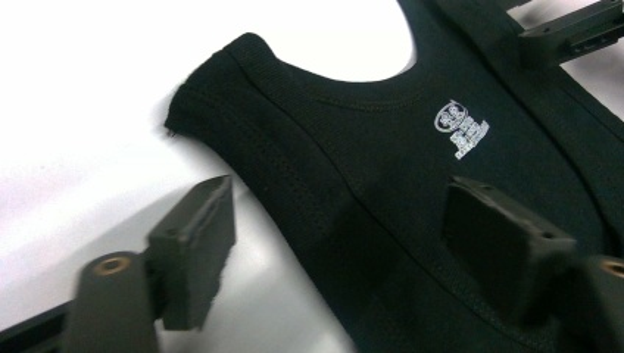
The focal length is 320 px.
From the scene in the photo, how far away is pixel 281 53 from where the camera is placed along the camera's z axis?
0.144 metres

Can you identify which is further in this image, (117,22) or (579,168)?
(579,168)

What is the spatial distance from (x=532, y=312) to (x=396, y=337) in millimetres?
49

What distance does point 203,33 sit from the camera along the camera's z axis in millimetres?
136

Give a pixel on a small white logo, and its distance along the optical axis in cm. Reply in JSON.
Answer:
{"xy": [462, 128], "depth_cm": 15.3}

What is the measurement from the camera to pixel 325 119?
13.1cm

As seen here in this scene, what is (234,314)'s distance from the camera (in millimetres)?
97

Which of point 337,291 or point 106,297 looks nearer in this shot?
point 106,297

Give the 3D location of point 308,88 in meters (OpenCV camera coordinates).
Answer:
(-0.002, -0.037, 0.136)

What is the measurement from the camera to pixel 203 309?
0.071 meters

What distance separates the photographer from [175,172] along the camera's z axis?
4.30 inches

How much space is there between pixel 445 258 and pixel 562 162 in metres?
0.097

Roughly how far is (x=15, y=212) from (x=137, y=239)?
34mm

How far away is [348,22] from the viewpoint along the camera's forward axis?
16.5 centimetres

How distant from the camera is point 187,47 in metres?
0.131

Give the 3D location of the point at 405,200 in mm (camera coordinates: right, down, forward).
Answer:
(37, 10, 127)

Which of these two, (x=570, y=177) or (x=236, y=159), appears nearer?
(x=236, y=159)

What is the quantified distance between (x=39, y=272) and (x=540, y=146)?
212 millimetres
